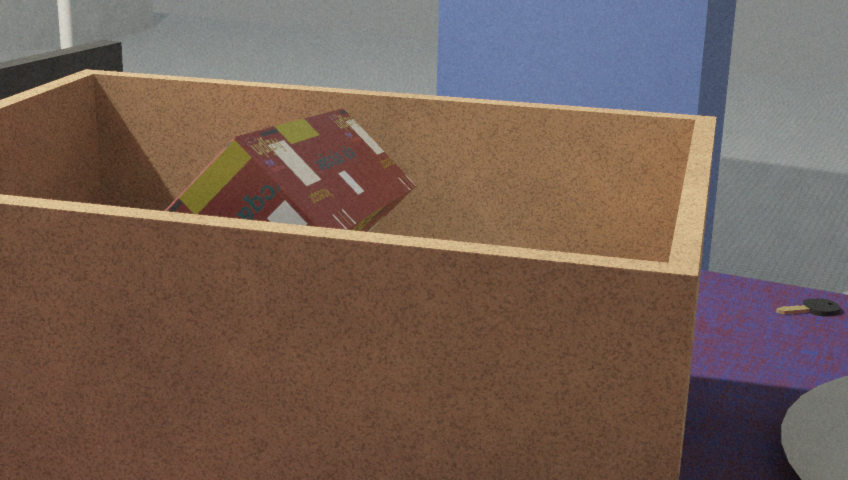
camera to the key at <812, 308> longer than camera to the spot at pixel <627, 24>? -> No
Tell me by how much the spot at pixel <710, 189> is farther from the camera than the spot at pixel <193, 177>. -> 161.9 centimetres farther.
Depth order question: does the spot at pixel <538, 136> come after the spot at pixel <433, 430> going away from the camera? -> Yes
